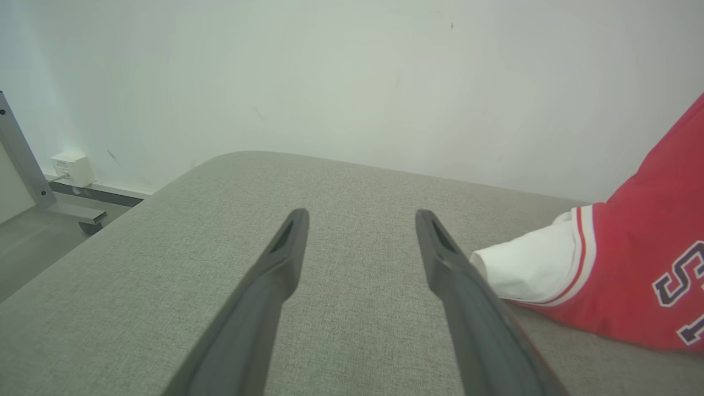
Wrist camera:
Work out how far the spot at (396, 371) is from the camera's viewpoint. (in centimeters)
I'd say 17.9 centimeters.
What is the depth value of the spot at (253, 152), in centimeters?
About 52.2 centimeters.
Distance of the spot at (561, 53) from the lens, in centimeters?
It's about 50.2 centimeters away.
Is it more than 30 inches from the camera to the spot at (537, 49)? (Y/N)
N
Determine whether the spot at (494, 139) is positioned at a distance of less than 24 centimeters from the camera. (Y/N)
N
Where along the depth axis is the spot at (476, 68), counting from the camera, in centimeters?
The camera is 53.5 centimeters from the spot at (476, 68).
